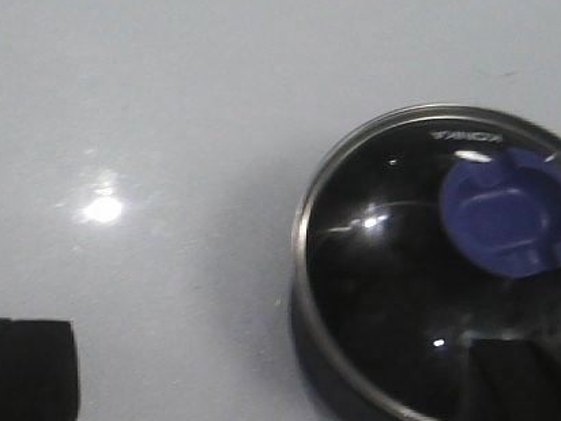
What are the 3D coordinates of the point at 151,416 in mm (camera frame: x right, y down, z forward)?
(-70, 111, 362)

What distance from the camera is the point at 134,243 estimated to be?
15.97 inches

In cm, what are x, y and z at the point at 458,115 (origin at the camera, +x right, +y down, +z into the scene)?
(9.3, -5.0, 35.6)

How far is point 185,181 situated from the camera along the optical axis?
0.427m

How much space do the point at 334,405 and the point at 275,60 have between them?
243 millimetres

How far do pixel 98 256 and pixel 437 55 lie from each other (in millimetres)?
276

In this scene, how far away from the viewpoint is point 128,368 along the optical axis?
1.222ft

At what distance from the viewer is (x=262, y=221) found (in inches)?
16.49

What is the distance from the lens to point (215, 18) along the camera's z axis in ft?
1.601

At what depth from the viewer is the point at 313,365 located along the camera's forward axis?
13.76 inches

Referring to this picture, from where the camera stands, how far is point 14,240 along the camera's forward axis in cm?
40.0

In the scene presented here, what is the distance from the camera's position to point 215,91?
0.460 metres

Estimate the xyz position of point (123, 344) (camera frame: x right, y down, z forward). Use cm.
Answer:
(-8.9, 7.5, 37.8)

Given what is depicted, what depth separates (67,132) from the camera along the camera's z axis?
0.436 meters

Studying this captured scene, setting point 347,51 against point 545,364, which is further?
point 347,51

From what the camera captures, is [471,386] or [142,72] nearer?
[471,386]

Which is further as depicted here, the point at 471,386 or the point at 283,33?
the point at 283,33

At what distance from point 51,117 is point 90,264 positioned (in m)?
0.109

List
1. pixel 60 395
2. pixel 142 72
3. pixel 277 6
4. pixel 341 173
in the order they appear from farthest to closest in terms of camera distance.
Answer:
pixel 277 6
pixel 142 72
pixel 341 173
pixel 60 395

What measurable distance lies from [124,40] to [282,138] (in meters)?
0.134

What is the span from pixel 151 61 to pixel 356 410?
27.5 cm

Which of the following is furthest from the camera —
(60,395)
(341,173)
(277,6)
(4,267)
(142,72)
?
(277,6)

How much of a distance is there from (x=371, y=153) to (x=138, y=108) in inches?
7.15
